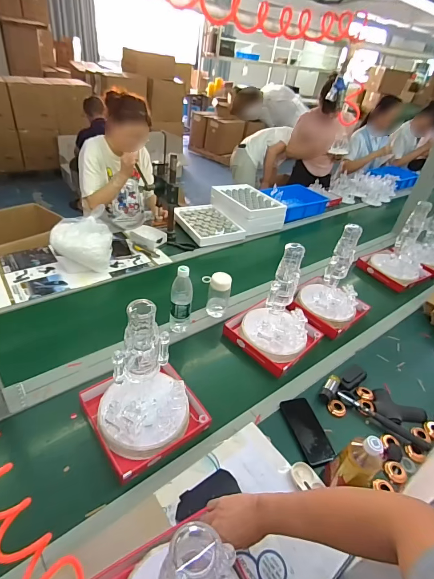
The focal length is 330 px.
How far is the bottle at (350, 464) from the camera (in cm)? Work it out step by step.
Edges: (325, 470), (381, 470)
Actual size: about 11.2 cm
Apparent size = 381 - 325 = 56 px
Depth = focal length * actual size / apparent size = 330 * 11.2 / 56 = 66.0 cm
